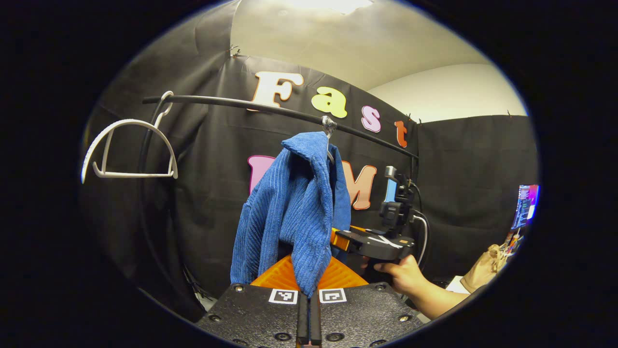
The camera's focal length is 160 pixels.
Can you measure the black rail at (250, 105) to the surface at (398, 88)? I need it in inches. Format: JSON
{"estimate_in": 89.8}
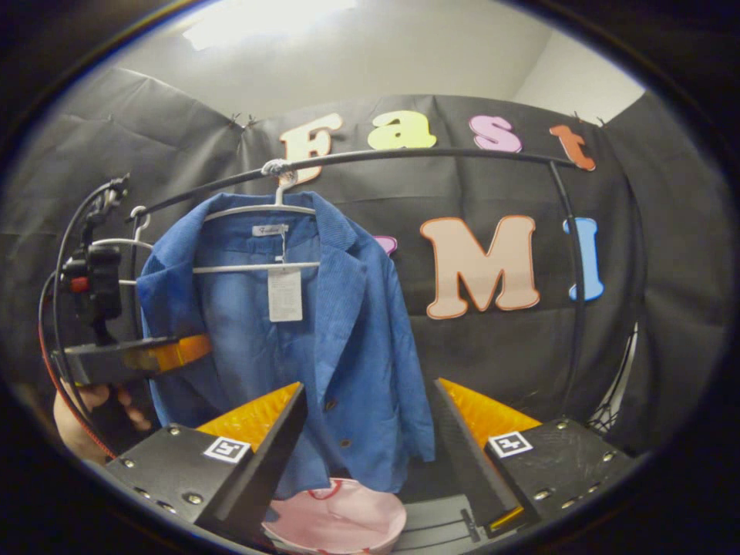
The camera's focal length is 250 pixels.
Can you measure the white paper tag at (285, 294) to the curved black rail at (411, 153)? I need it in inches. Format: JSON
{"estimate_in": 11.5}
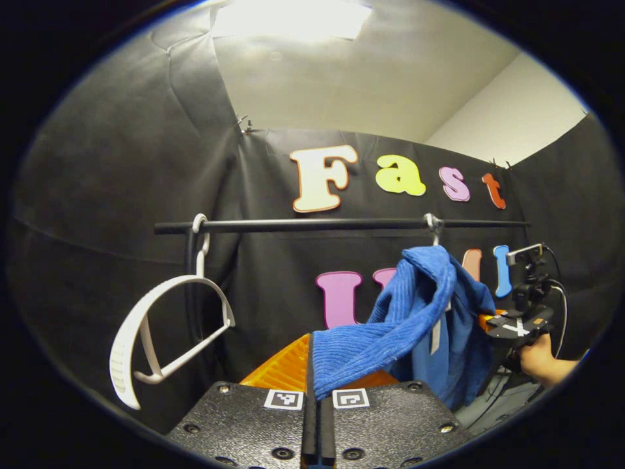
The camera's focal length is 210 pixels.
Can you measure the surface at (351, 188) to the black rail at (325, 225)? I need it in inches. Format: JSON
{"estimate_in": 21.2}
